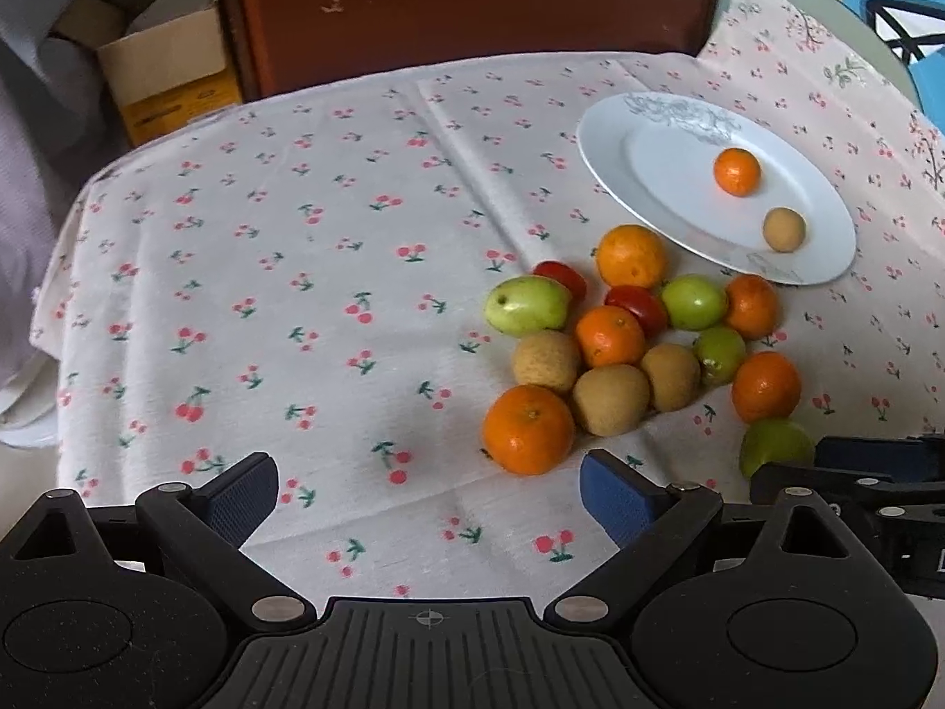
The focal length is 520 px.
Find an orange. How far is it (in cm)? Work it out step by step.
Location: (528, 428)
Edges: (499, 465), (558, 396)
Apparent span = sqrt((558 - 499)**2 + (465 - 396)**2) = 91 px
True span ~ 3.2 cm
Depth = focal length * true span / apparent span = 520 * 3.2 / 91 = 18.3 cm
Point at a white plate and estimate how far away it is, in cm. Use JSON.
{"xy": [647, 146], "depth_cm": 31.6}
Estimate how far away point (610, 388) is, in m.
0.184
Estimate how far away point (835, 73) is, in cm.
30.0
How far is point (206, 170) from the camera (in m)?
0.312
